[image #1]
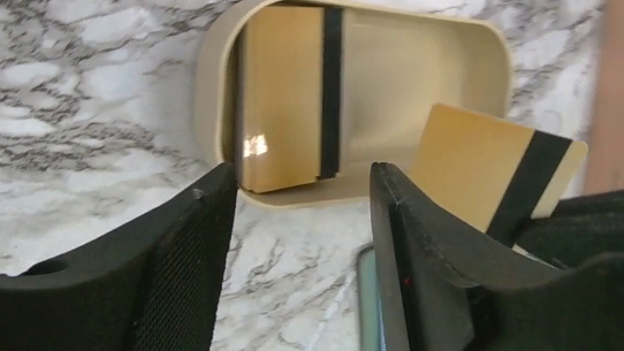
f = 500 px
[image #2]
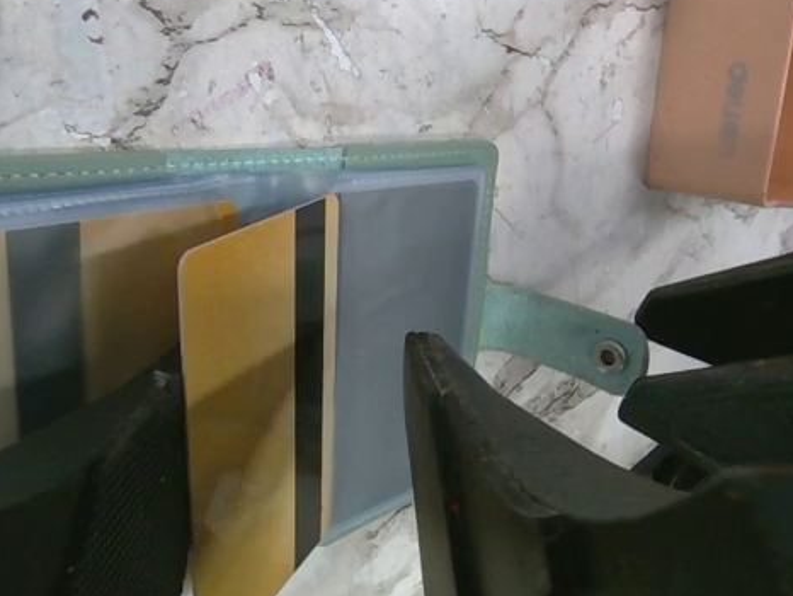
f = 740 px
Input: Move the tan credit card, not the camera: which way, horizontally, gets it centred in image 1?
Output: left
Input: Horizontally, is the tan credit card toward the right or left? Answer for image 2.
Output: left
